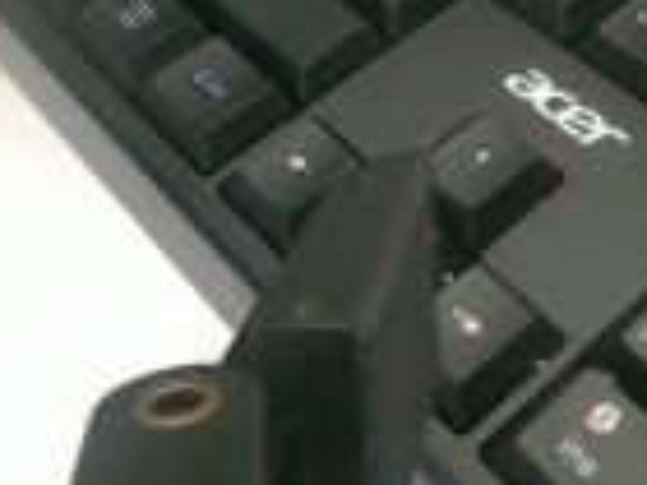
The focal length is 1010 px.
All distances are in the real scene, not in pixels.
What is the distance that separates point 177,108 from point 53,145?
3.9 centimetres

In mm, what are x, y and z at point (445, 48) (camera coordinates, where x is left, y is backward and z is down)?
(-21, -166, -32)

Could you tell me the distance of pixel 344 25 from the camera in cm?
16.9

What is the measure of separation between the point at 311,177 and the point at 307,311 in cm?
8.0

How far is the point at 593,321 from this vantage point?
0.13 m

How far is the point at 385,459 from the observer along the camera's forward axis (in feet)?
0.26

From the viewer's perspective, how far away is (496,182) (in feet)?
0.47

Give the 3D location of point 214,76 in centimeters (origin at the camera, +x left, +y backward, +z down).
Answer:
(1.7, -16.9, -2.7)

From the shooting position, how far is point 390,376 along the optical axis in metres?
0.08

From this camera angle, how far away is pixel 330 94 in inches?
6.50

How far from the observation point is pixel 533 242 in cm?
14.1

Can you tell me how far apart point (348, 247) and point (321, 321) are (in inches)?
0.47

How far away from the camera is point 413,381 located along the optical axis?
8.9 cm

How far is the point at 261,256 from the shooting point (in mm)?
150

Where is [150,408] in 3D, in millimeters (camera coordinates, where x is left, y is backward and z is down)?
(11, -73, 11)

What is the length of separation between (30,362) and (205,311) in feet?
0.09
